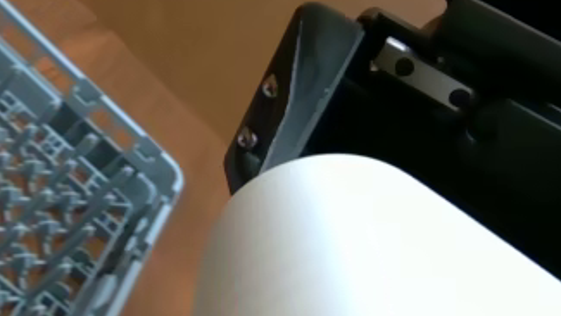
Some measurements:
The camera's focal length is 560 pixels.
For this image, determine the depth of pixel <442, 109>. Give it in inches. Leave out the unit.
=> 7.5
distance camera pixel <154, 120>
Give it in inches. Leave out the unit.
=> 33.2
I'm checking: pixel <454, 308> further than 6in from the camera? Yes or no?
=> no
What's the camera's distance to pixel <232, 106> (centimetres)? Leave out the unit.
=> 94.2
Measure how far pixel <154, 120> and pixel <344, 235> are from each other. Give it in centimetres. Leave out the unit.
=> 78.4
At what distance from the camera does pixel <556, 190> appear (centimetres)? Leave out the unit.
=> 18.4
